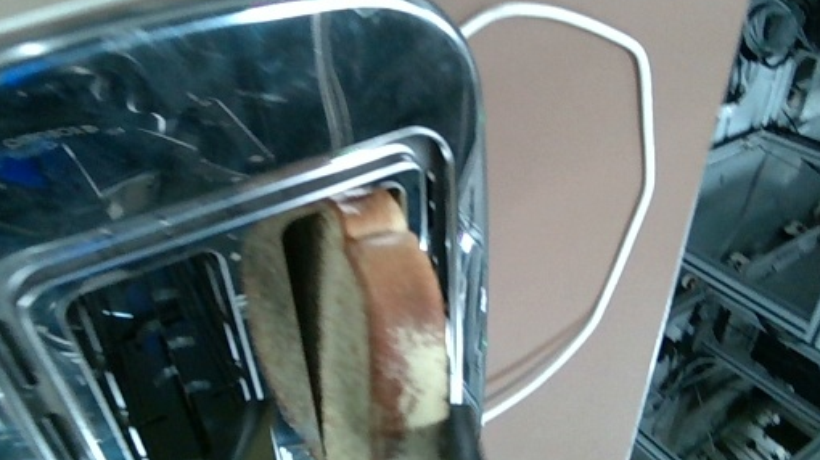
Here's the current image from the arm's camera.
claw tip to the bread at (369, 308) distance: 1.6 inches
